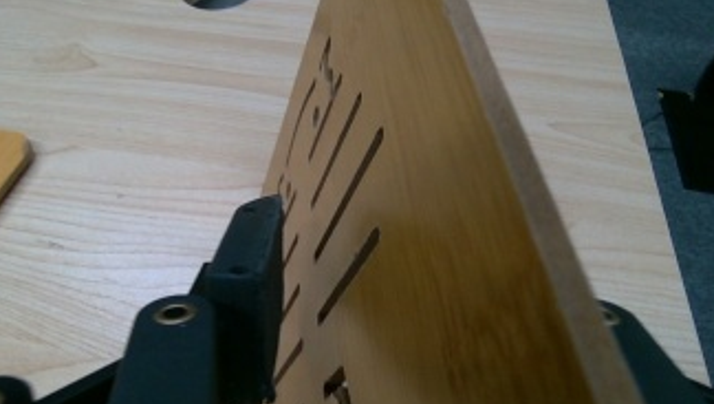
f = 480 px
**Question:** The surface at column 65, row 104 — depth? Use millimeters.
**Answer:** 242 mm

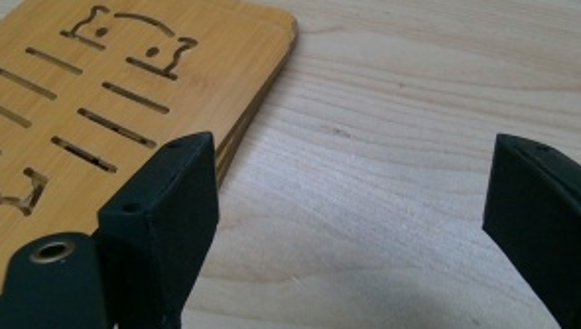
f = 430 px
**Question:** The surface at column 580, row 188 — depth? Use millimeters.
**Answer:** 69 mm

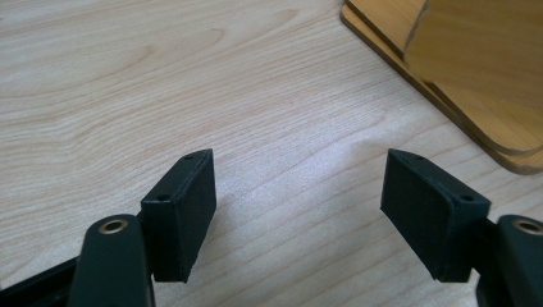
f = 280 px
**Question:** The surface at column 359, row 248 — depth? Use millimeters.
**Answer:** 106 mm

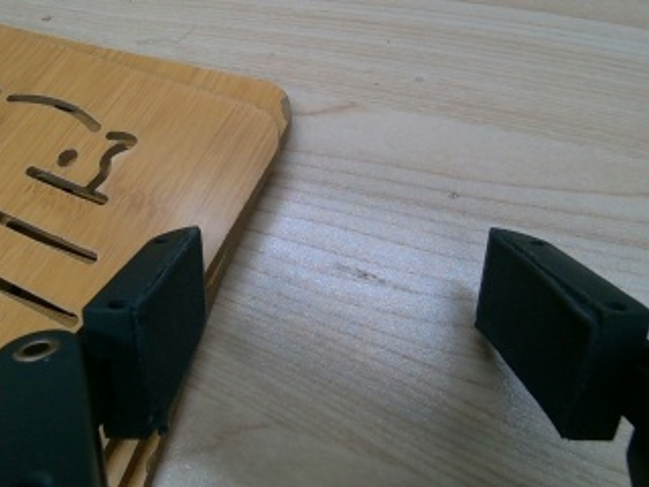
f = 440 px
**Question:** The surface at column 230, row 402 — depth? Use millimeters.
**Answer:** 103 mm

